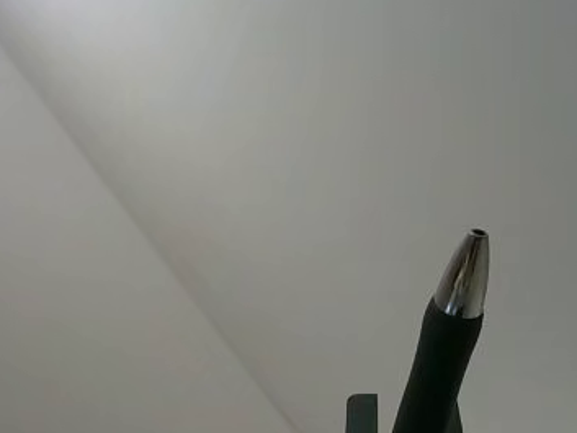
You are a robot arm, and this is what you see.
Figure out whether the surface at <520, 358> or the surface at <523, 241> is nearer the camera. surface at <523, 241>
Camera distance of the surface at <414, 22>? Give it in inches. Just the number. 14.7
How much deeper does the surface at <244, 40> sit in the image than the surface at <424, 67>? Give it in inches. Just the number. 5.1
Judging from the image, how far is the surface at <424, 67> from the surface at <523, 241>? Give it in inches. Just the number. 4.8
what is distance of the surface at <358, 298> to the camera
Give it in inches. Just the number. 23.3
